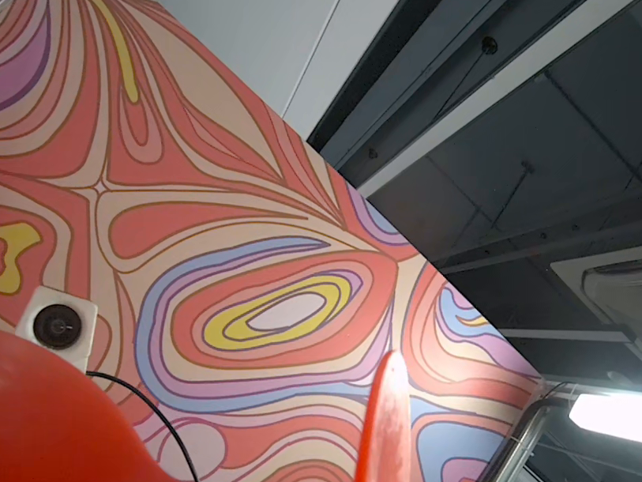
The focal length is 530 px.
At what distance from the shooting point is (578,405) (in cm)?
79.8

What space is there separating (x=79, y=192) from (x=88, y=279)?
114 mm

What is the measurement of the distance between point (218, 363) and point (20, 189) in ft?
1.14

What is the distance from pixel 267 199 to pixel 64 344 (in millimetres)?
569

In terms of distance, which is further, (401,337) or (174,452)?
(401,337)

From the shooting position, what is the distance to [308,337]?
80.2cm

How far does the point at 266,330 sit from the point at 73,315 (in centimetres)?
53.4

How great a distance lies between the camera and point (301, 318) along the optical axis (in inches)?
31.64

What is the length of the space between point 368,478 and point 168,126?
0.77 metres

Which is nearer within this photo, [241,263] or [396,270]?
[241,263]

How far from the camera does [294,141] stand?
0.84 meters

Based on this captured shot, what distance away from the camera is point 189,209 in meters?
0.79

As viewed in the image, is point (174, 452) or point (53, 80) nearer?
point (174, 452)

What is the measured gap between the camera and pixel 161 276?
0.76m

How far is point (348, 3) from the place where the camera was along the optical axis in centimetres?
244.9

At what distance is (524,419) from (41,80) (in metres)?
0.90

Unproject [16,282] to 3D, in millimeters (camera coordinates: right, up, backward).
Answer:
(-410, -56, -716)

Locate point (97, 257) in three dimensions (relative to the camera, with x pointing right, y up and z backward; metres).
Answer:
(-0.313, -0.027, -0.747)

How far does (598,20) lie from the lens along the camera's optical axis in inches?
65.01

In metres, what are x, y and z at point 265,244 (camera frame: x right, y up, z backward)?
(-0.083, -0.010, -0.806)

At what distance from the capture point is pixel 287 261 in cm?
81.1
